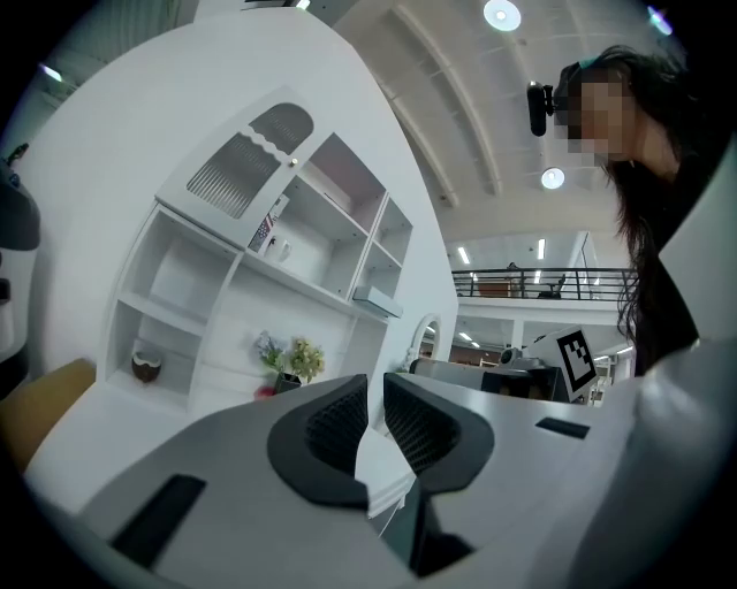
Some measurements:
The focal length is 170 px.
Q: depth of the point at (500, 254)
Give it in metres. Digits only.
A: 5.219
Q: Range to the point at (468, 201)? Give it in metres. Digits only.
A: 5.121
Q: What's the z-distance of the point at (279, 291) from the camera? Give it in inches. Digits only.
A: 28.0
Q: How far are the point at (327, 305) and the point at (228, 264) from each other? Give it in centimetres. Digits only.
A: 49.7
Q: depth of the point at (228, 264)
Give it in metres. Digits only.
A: 0.543
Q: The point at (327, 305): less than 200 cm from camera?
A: Yes.
